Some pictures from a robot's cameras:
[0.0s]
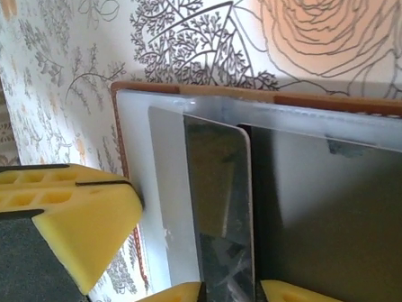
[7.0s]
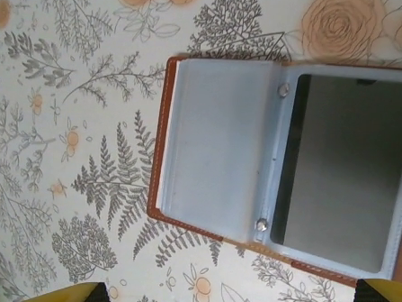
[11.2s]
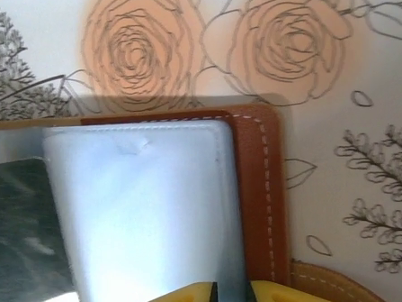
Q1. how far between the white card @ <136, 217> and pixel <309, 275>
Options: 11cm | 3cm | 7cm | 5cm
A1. 5cm

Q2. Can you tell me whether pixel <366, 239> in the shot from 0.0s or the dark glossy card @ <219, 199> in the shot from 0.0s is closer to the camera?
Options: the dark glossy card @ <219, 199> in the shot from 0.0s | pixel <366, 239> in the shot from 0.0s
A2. pixel <366, 239> in the shot from 0.0s

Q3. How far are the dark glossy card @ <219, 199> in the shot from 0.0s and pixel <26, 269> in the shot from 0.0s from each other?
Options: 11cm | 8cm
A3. 8cm

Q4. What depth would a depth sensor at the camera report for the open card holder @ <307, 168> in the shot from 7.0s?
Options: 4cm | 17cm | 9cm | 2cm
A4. 17cm

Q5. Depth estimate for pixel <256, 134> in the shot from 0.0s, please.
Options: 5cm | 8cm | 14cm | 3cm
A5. 8cm

